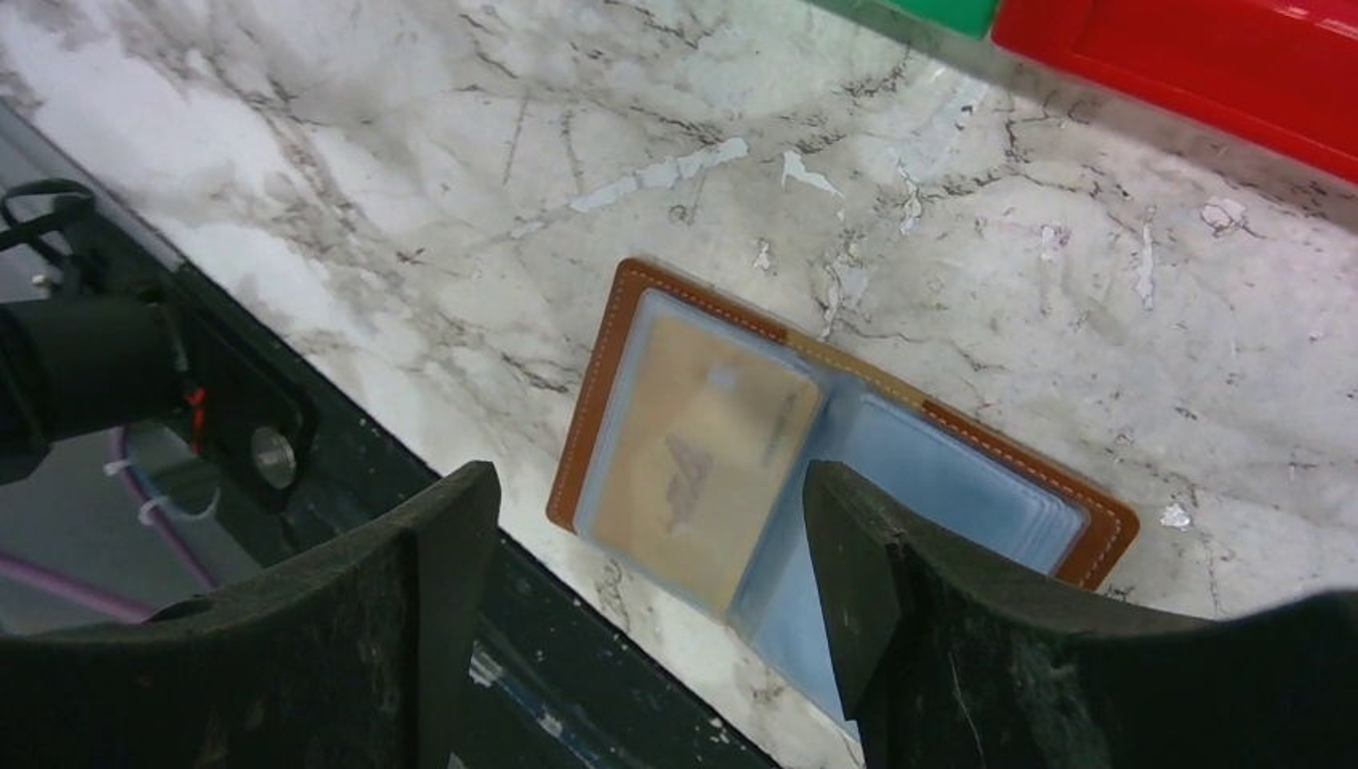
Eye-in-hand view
gripper aperture needed for the tan credit card at pixel [719, 417]?
a) 5.5cm b) 11.7cm c) 1.2cm d) 2.6cm
-> a
For this image, determine the depth of the tan credit card at pixel [719, 417].
a) 20.8cm b) 14.0cm c) 31.0cm
-> a
